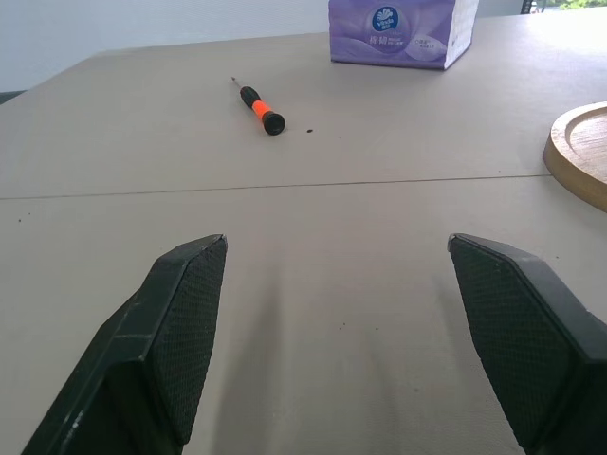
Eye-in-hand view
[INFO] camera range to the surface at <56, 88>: 47.4 centimeters
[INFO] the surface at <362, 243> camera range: 17.1 centimeters
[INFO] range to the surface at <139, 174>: 25.0 centimeters
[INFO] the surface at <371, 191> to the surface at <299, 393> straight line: 11.8 centimeters
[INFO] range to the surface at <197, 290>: 7.8 centimeters
